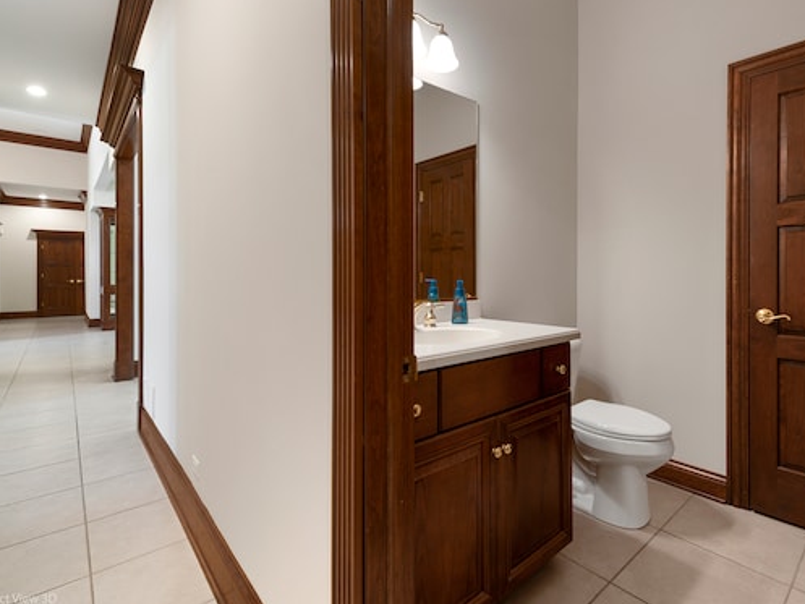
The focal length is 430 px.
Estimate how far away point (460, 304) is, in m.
2.01
